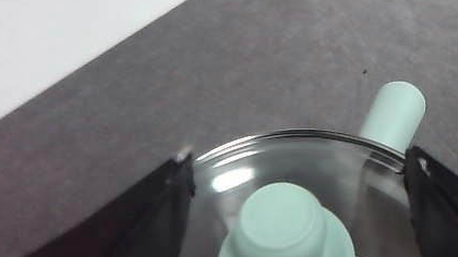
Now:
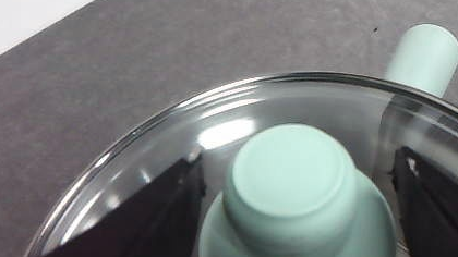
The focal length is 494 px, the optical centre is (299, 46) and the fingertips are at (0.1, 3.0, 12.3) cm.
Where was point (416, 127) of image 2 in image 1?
[381, 174]
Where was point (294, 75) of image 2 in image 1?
[290, 132]
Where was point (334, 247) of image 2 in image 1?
out of view
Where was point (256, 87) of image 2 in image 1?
[260, 142]
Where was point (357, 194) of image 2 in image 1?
[328, 231]
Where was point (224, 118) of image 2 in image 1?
[231, 166]
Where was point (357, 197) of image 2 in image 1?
[328, 234]
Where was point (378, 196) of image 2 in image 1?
[345, 232]
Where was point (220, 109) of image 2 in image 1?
[229, 160]
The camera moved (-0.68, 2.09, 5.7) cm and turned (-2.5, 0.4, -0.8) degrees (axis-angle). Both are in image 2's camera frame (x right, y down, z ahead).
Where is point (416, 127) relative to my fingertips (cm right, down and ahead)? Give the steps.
Same point in image 1: (381, 174)
Lens distortion: small
With the camera's turn undone = (381, 174) rotated by (2.5, -0.4, 0.8) degrees = (375, 152)
Shift in x = 375 − 416 = -41 px
Pixels from centre = 375 − 299 = 76 px
Depth = (focal length × move right − pixels from centre × move ahead) / shift = (494 × (-0.68) − 76 × 5.7) / (-41) = (-335.92 − 433.2) / (-41) = -769.12 / (-41) = 18.8 cm
Right of the camera = (x − centre x) × depth / focal length = (416 − 299) × 18.8 / 494 = 4.5 cm
Down from the camera = (y − centre y) × depth / focal length = (127 − 46) × 18.8 / 494 = 3.1 cm
Offset = (right, down, depth) − fingertips = (4.5, 3.1, 18.8) − (0.1, 3.0, 12.3) = (4.4, 0.1, 6.5) cm
Between the fingers? no
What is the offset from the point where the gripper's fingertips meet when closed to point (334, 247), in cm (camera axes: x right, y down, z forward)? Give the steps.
Same point in image 1: out of view, so can't triangulate
Depth by eye ≈ 11.1 cm
Right of the camera = (x − centre x) × depth / focal length = (334 − 299) × 11.1 / 494 = 0.8 cm
Down from the camera = (y − centre y) × depth / focal length = (247 − 46) × 11.1 / 494 = 4.5 cm
Offset = (right, down, depth) − fingertips = (0.8, 4.5, 11.1) − (0.1, 3.0, 12.3) = (0.7, 1.5, -1.2) cm
Between the fingers? maybe
